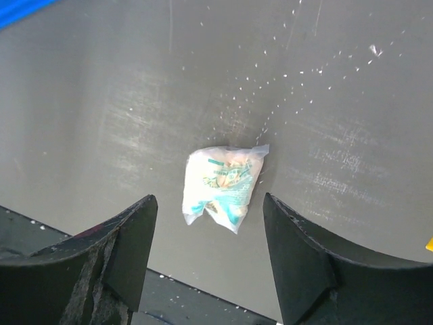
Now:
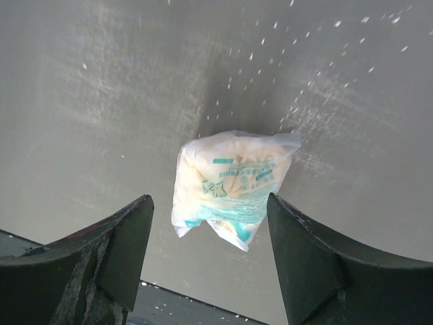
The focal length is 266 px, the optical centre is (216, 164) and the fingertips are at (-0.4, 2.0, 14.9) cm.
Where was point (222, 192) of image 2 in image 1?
[216, 185]
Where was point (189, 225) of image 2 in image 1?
[194, 212]
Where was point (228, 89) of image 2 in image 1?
[220, 119]
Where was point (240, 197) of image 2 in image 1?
[228, 188]
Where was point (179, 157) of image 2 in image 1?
[187, 161]
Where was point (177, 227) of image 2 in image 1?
[186, 215]
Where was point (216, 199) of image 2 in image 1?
[212, 189]
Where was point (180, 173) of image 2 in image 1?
[188, 172]
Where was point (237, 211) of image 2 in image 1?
[227, 199]
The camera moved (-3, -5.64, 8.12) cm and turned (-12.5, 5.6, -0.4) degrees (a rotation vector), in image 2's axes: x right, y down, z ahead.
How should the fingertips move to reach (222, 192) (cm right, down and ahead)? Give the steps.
Match in image 1: (216, 185)
Lens distortion: small
With the camera's turn undone = (216, 185) rotated by (12.5, -5.6, 0.4) degrees = (190, 127)
Shift in y = 127 - 192 = -65 px
Pixels from centre = 127 - 164 = -37 px
Depth = (focal length × move down - pixels from centre × move ahead) / shift = (266 × (-5.64) - (-37) × 8.12) / (-65) = (-1500.24 - (-300.44)) / (-65) = -1199.8 / (-65) = 18.5 cm
Right of the camera = (x - centre x) × depth / focal length = (222 - 216) × 18.5 / 266 = 0.4 cm
Down from the camera = (y - centre y) × depth / focal length = (192 - 164) × 18.5 / 266 = 1.9 cm
From the fingertips = (right, down, depth) - fingertips = (0.4, 1.9, 18.5) - (-0.4, 2.0, 14.9) = (0.8, -0.1, 3.6) cm
Is that point where the fingertips would close? no
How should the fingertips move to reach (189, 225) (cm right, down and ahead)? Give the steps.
Match in image 1: (194, 212)
Lens distortion: small
With the camera's turn undone = (194, 212) rotated by (12.5, -5.6, 0.4) degrees = (168, 153)
Shift in y = 153 - 225 = -72 px
Pixels from centre = 153 - 164 = -11 px
Depth = (focal length × move down - pixels from centre × move ahead) / shift = (266 × (-5.64) - (-11) × 8.12) / (-72) = (-1500.24 - (-89.32)) / (-72) = -1410.92 / (-72) = 19.6 cm
Right of the camera = (x - centre x) × depth / focal length = (189 - 216) × 19.6 / 266 = -2.0 cm
Down from the camera = (y - centre y) × depth / focal length = (225 - 164) × 19.6 / 266 = 4.5 cm
From the fingertips = (right, down, depth) - fingertips = (-2.0, 4.5, 19.6) - (-0.4, 2.0, 14.9) = (-1.6, 2.5, 4.7) cm
Is that point where the fingertips would close? no
